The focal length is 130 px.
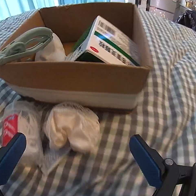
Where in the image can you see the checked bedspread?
(190, 104)

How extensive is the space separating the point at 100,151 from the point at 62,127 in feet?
0.230

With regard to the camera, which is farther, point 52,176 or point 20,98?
point 20,98

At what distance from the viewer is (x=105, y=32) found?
0.132 m

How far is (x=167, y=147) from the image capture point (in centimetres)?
15.2

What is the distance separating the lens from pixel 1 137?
0.150 m

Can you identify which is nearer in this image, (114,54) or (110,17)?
(114,54)

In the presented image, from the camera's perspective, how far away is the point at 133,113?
0.629ft

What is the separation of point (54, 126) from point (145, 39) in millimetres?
143

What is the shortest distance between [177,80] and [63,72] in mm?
224

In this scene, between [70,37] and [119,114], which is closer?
[119,114]

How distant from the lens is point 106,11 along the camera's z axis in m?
0.212

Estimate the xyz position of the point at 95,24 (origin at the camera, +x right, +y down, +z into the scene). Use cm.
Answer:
(0.0, -8.6, 12.8)

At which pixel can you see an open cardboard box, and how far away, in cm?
[70, 79], 13.2 cm

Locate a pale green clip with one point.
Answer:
[23,45]

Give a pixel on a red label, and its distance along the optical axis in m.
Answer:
(10, 128), 0.128 m

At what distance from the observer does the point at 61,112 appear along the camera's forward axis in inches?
4.85

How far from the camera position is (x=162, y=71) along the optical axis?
231mm

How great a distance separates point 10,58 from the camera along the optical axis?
4.88 inches

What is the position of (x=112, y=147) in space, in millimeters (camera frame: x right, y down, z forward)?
(21, 68, 162)

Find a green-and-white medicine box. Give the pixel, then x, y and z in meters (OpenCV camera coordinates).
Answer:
(109, 43), at (0.014, -0.059, 0.127)

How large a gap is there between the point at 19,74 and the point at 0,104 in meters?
0.110
